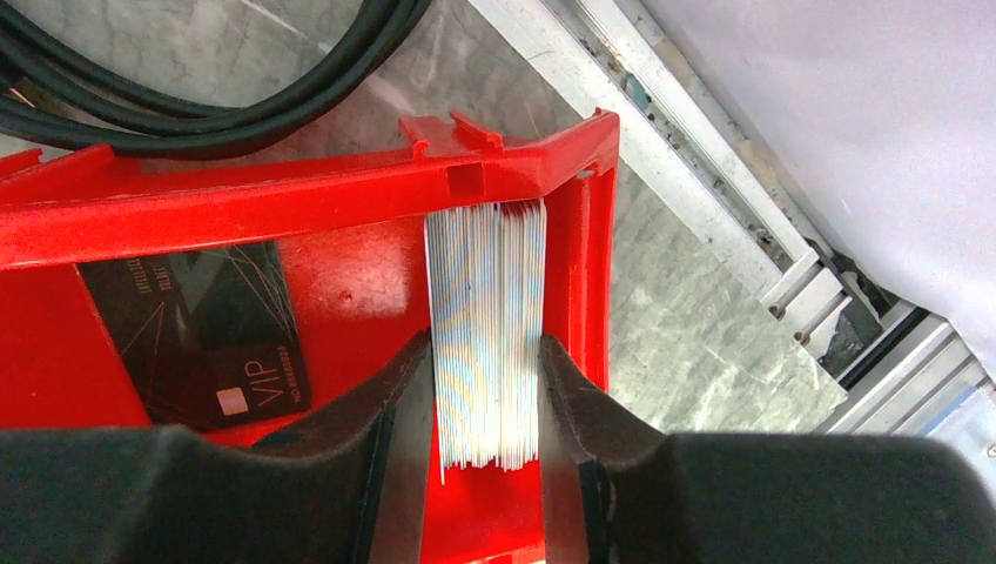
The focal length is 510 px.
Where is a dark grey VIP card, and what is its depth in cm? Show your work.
Location: (192, 306)
Edges: (119, 353), (292, 316)
Size in the image = √((292 − 119)² + (353 − 316)²) = 177 px
Actual size ≈ 5.6 cm
Depth = focal length × actual size ÷ size in the image = 510 × 5.6 ÷ 177 = 16.1 cm
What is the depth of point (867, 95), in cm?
17.7
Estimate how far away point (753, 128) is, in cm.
23.3
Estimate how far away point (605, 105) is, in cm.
20.0
